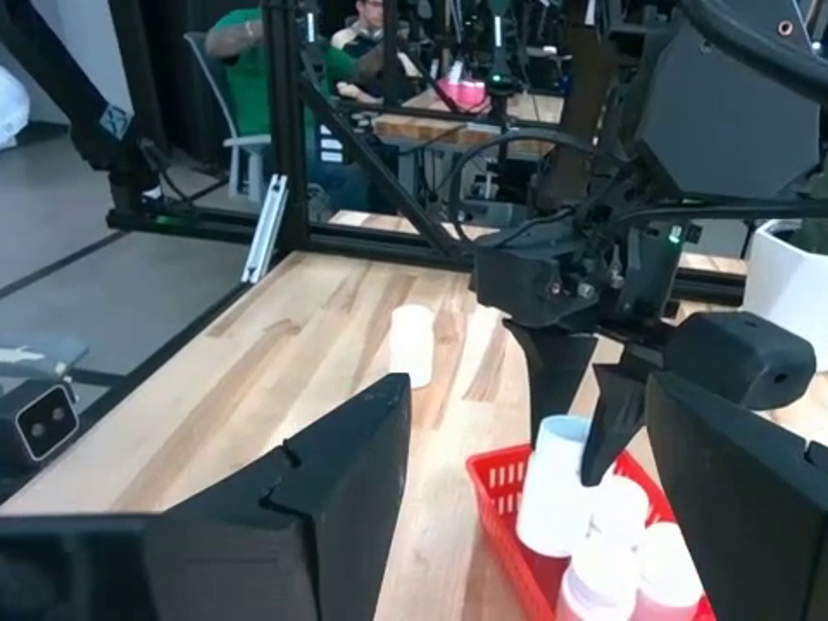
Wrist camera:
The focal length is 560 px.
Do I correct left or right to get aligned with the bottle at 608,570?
My answer: right.
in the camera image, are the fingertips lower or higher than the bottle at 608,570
In the camera image, the fingertips appear higher than the bottle at 608,570.
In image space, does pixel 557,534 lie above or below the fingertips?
In the photo, pixel 557,534 is below the fingertips.
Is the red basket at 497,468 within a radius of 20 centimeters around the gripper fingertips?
nope
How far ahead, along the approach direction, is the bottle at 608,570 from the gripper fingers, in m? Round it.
0.13 meters more.
